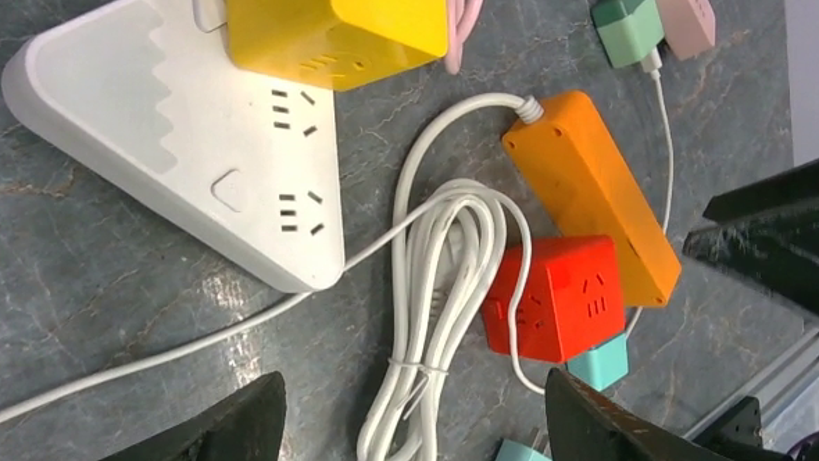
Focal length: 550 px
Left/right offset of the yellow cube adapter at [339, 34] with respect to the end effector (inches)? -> left 1.0
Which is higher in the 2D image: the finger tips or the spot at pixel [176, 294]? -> the spot at pixel [176, 294]
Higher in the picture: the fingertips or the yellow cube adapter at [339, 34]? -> the yellow cube adapter at [339, 34]
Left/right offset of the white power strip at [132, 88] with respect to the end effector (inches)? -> left 3.7
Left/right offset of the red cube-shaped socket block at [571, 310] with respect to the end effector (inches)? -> right 3.3
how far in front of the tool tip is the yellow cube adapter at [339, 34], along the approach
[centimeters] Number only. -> 10.3
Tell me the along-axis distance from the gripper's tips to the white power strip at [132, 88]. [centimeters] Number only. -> 9.2
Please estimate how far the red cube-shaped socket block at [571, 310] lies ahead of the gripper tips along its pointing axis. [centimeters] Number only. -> 10.9
